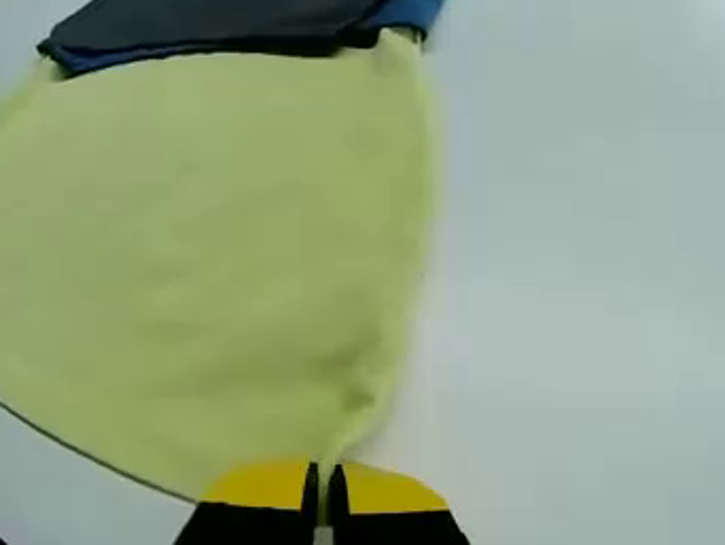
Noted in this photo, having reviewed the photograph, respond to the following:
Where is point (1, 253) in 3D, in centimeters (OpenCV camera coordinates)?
(-18.4, -0.8, 17.4)

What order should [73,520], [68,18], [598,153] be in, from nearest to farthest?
[73,520] → [598,153] → [68,18]

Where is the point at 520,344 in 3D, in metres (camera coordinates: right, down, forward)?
(0.049, 0.023, 0.133)

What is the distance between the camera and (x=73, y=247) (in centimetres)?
17.0

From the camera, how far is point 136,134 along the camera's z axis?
0.667 ft

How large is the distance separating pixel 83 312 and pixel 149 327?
0.114 ft

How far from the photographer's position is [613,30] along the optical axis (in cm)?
22.1

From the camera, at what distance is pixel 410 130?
0.18m

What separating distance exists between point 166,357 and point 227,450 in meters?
0.04

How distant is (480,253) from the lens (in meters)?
0.15

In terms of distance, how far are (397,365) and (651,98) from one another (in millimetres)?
192

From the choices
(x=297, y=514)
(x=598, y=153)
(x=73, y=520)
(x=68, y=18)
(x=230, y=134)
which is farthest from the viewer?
(x=68, y=18)

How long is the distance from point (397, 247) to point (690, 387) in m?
0.12

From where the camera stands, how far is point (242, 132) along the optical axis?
192mm

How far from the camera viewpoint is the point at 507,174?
0.548 ft

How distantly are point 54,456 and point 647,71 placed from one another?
0.34 metres

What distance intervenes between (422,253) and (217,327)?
7.4cm

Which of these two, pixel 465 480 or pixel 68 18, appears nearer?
pixel 465 480

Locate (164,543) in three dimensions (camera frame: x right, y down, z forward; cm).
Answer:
(-5.8, 8.4, 10.8)

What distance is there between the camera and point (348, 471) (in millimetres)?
100

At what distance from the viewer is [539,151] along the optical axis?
172 mm

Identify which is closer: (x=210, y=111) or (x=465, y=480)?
(x=465, y=480)

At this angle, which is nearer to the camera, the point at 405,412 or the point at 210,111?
the point at 405,412
